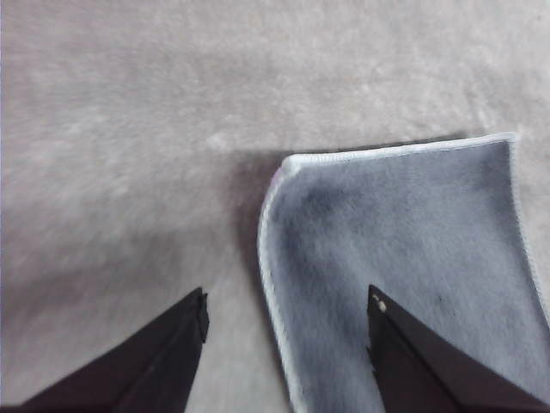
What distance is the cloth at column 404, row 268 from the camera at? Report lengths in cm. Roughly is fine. 24 cm.
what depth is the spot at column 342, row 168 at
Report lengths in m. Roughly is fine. 0.23 m.
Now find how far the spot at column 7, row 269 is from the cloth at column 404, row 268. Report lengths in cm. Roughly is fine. 20 cm.
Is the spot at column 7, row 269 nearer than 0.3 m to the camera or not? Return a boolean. True
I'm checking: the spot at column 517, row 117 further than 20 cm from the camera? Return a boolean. True
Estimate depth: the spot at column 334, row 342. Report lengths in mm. 205 mm.
